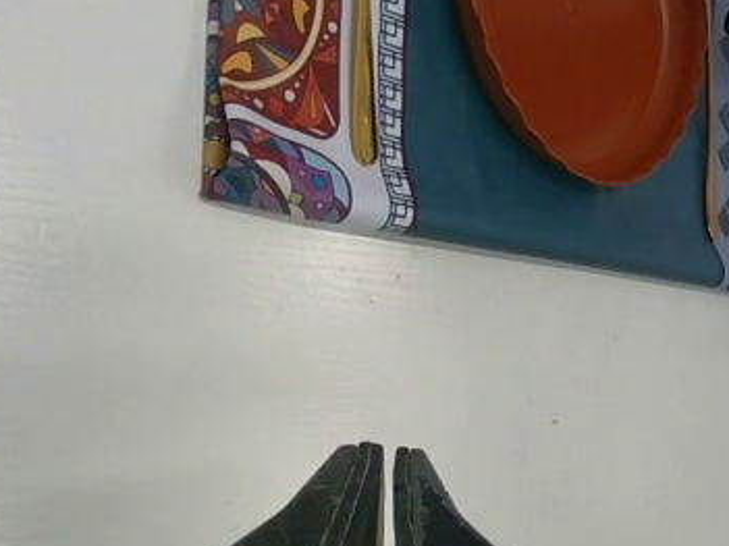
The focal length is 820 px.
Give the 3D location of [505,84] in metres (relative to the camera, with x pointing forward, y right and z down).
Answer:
(0.347, 0.059, -0.078)

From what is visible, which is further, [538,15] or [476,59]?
[538,15]

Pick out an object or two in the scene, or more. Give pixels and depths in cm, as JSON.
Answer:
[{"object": "gold utensil", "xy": [362, 9], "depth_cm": 32.9}]

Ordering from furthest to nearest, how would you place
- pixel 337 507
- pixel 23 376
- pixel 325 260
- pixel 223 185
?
pixel 325 260 > pixel 223 185 > pixel 23 376 > pixel 337 507

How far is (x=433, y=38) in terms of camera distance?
350mm

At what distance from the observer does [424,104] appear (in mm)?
344

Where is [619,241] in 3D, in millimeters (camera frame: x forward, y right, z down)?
(408, 129, -15)

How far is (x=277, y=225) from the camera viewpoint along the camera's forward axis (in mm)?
307

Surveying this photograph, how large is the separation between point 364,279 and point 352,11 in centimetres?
10.3

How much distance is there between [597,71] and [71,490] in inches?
12.27

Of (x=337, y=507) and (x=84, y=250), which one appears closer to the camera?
(x=337, y=507)

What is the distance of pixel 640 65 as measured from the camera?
434 mm

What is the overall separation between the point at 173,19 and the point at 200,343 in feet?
0.36

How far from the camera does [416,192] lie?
330 mm

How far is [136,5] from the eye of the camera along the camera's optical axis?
0.923 feet

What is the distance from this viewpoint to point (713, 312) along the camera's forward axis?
1.562 feet

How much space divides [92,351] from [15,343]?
0.02 metres

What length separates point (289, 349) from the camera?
1.007ft
